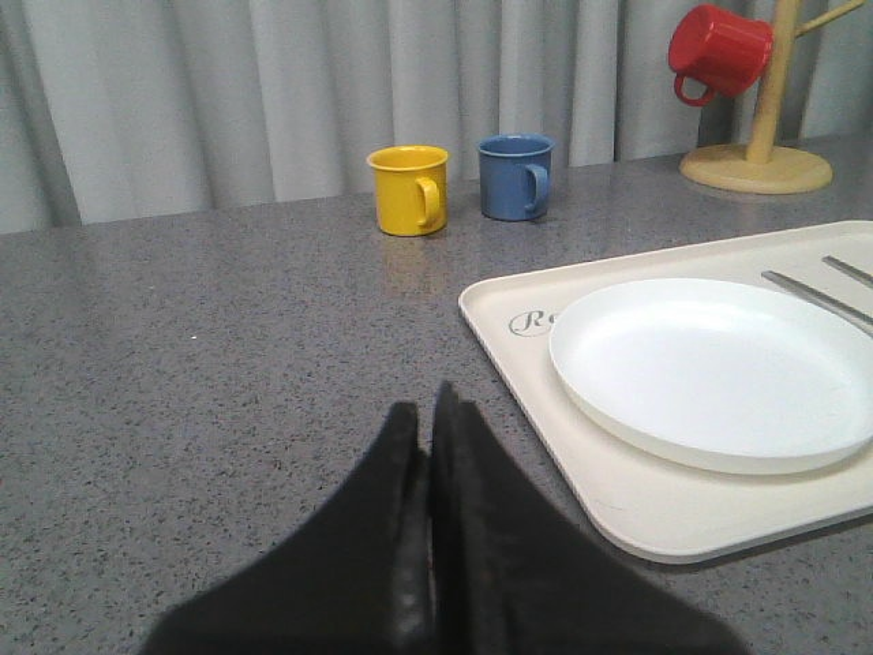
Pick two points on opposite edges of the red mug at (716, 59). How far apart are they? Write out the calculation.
Real size ~ 9.5 cm
Edge pixels: (669, 44), (760, 74)
Size in the image = sqrt((760 - 669)**2 + (74 - 44)**2) = 96 px
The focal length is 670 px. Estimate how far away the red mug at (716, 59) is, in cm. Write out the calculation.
Distance from the camera = focal length * real size / size in the image = 670 * 9.5 / 96 = 66.3 cm
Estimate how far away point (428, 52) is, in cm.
71.0
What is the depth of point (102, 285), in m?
0.57
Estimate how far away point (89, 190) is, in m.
0.69
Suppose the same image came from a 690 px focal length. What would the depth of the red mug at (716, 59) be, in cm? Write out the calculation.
Distance from the camera = focal length * real size / size in the image = 690 * 9.5 / 96 = 68.3 cm
